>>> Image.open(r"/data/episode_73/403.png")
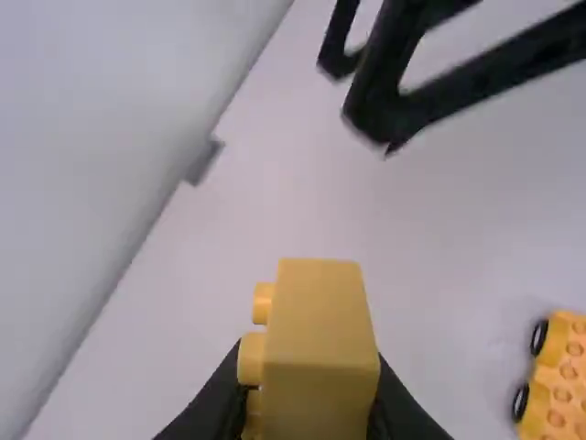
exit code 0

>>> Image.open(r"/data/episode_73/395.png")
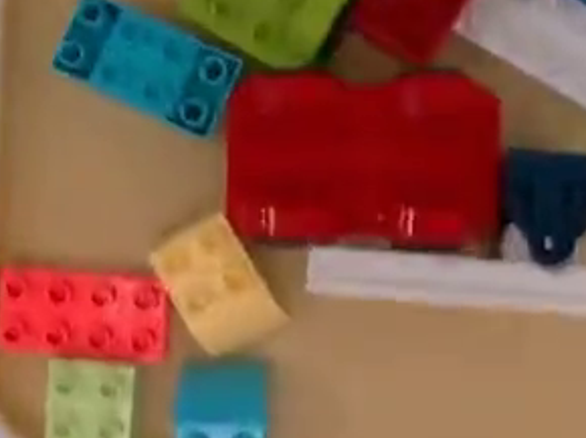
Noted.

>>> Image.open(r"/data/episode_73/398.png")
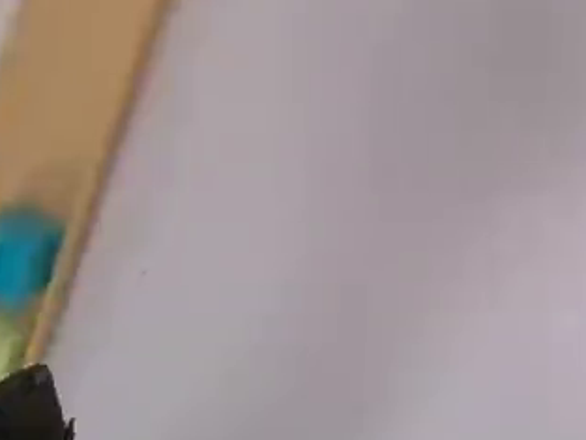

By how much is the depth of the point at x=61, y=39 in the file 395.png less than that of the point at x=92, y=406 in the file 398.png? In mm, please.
84
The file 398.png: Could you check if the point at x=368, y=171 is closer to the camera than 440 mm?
Yep
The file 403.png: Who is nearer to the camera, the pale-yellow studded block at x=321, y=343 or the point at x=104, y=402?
pale-yellow studded block at x=321, y=343
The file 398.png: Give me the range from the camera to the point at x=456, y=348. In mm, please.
315
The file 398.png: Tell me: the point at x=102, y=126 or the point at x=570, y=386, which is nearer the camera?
point at x=570, y=386
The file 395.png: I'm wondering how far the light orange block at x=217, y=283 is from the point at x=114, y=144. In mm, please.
69
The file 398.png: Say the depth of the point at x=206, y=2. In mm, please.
324
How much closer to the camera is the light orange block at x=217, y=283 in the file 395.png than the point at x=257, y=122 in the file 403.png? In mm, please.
149
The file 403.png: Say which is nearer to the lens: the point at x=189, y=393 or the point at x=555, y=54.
point at x=555, y=54
